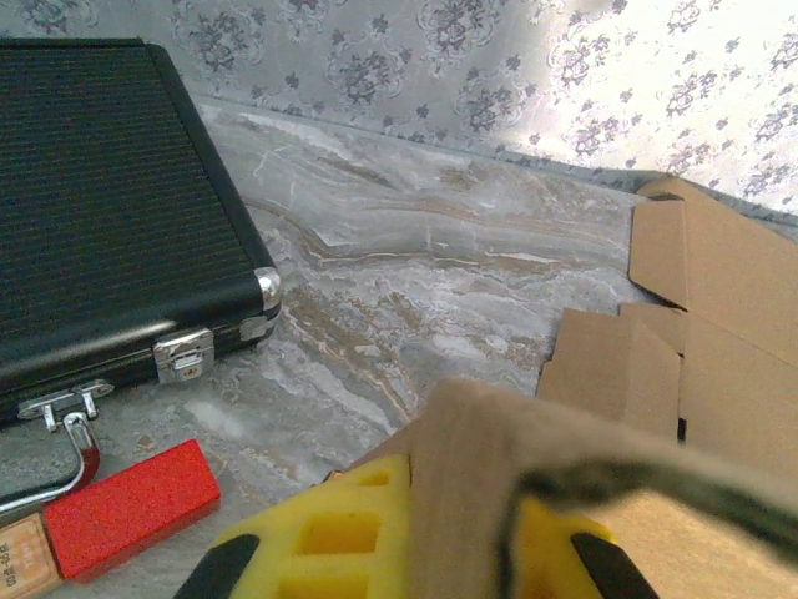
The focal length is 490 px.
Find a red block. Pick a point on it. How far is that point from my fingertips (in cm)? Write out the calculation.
Where the fingertips would meet: pixel (411, 484), depth ≈ 9.3 cm
Red block: pixel (106, 523), depth ≈ 19.2 cm
Forward = object depth - fingertip depth = 19.2 - 9.3 = 9.9 cm
Right of the fingertips ≈ -12.0 cm
Down from the fingertips ≈ 5.4 cm
Total distance = √(forward² + right² + down²) = √(9.9² + (-12.0)² + 5.4²) = 16.5 cm
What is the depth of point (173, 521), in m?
0.20
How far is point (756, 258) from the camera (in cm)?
48.1
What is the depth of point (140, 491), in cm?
20.2
